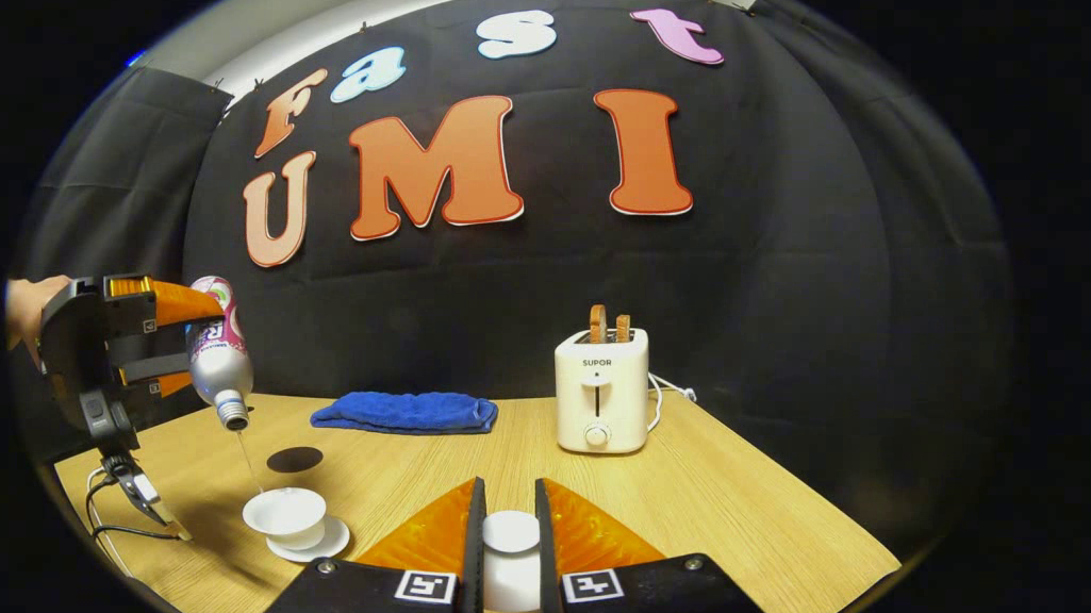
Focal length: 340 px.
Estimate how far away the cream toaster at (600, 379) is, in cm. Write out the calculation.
Physical size ≈ 12.4 cm
Edges: (554, 381), (651, 378)
Size in pixels = sqrt((651 - 554)^2 + (381 - 378)^2) = 97 px
Depth = focal length * physical size / size in pixels = 340 * 12.4 / 97 = 43.5 cm
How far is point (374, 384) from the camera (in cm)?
74.8
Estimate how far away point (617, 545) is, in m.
0.089
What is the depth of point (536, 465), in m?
0.417
